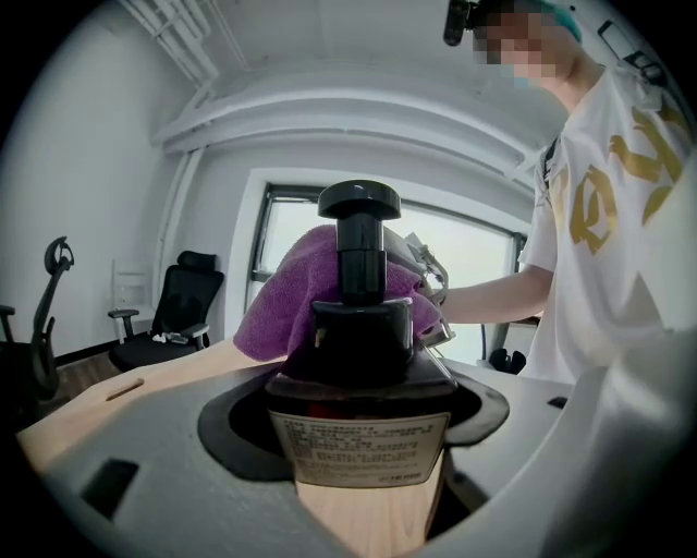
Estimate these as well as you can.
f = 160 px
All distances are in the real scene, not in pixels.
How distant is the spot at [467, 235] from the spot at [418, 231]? About 513mm
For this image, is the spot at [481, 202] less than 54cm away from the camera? No
